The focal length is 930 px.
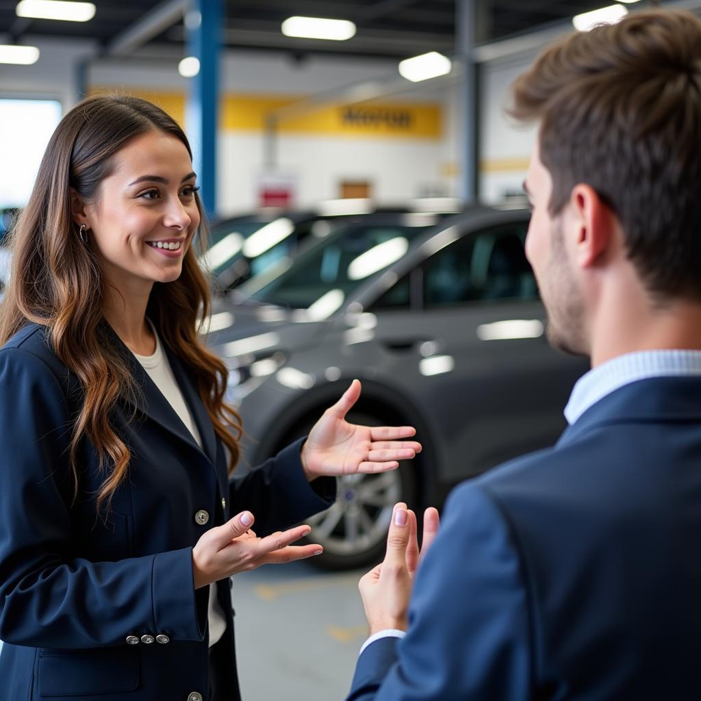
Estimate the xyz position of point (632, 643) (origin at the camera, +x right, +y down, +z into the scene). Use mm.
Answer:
(241, 250, 796)

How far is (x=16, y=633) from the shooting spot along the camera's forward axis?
1414 millimetres

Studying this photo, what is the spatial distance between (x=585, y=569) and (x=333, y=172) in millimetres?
19931

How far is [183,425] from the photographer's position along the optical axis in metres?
1.63

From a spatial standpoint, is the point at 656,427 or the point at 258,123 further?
the point at 258,123

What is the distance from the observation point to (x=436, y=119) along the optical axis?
21.4 m

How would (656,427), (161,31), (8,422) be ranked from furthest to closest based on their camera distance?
(161,31), (8,422), (656,427)

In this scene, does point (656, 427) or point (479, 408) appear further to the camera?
point (479, 408)

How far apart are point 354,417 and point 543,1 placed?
11.5m

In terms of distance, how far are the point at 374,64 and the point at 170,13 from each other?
803 centimetres

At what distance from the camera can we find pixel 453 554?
0.82m

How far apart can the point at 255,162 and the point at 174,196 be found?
1826 cm

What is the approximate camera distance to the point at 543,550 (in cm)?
79

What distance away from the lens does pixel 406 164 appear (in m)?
21.0

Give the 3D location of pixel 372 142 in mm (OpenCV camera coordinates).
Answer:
(478, -4601, 20672)

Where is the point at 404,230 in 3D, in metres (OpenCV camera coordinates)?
(0.26, -0.57, 4.44)

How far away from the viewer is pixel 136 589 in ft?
4.65

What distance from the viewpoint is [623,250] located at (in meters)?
0.89

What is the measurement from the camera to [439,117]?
21.4 m

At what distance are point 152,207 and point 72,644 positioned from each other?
75cm

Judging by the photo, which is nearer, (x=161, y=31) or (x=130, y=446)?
(x=130, y=446)

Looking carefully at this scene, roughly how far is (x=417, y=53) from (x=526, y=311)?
46.7 feet

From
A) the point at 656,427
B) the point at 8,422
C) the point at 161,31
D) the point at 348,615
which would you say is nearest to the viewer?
the point at 656,427
